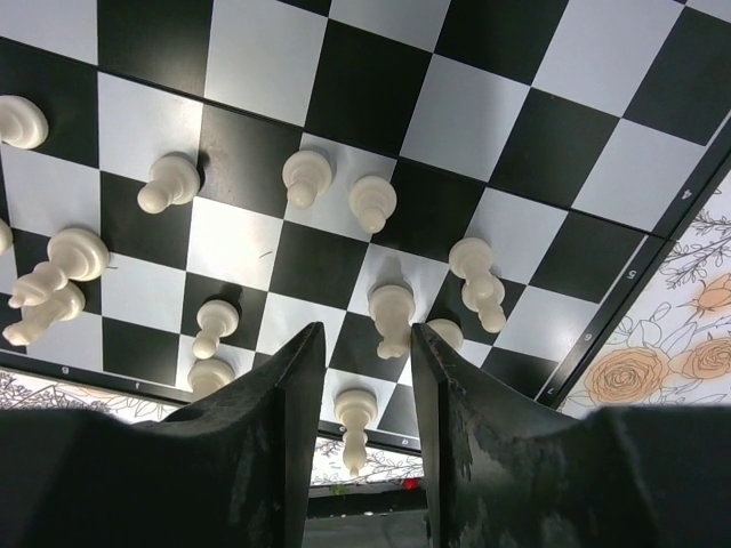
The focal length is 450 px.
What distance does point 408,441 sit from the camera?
0.717 feet

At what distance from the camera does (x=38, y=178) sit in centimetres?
15.0

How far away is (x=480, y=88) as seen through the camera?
135 mm

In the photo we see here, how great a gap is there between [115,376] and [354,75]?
16.3cm

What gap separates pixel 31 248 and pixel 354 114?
0.130 metres

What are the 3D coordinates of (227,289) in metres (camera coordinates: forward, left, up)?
(0.173, 0.055, -0.004)

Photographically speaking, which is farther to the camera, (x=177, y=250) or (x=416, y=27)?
(x=177, y=250)

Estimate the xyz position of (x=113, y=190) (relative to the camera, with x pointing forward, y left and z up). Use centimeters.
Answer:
(15.2, 8.8, 3.0)

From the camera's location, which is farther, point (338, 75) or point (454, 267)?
point (454, 267)

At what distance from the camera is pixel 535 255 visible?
165mm

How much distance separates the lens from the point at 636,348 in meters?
0.209

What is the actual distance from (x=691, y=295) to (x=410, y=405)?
5.23 inches

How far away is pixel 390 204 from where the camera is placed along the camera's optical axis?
0.483 feet

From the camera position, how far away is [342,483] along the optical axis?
26.4cm

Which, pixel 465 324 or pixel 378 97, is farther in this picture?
pixel 465 324

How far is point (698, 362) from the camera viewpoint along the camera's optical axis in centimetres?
21.3

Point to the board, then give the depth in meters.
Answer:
(366,91), 0.135 meters

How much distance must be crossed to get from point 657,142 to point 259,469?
15.2 cm
